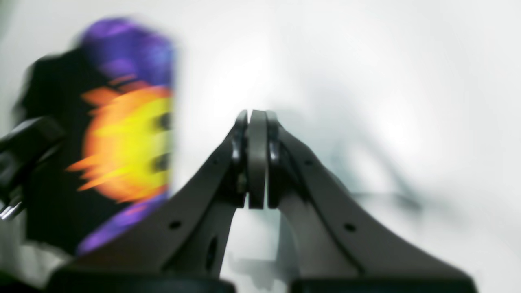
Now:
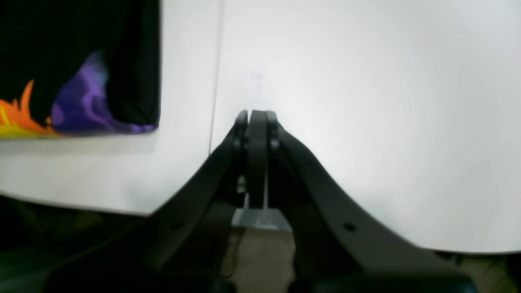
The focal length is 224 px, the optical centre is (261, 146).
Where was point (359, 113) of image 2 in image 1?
[491, 186]
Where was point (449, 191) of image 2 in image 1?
out of view
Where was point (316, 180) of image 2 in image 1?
on the gripper
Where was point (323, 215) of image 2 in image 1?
on the gripper
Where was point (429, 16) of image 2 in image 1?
out of view
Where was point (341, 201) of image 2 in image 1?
on the gripper
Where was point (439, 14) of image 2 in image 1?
out of view
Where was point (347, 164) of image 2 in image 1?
[489, 258]
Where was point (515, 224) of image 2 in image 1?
out of view
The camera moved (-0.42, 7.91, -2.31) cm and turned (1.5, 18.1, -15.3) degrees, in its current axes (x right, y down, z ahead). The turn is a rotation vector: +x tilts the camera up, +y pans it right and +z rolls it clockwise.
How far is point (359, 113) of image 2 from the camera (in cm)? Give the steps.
In image 1: (491, 186)
Lens distortion: small
Without the rotation = (491, 186) rotated by (-1.5, -18.1, 15.3) degrees = (366, 222)
Shift in y = 222 - 113 = 109 px
Pixels from centre = 222 - 146 = 76 px
Depth = (focal length * move down - pixels from centre * move ahead) / shift = (224 * 7.91 - 76 * (-2.31)) / 109 = (1771.84 - (-175.56)) / 109 = 1947.4 / 109 = 17.9 cm
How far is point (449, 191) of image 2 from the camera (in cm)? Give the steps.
In image 1: out of view, so can't triangulate
Depth by eye ~ 17.1 cm
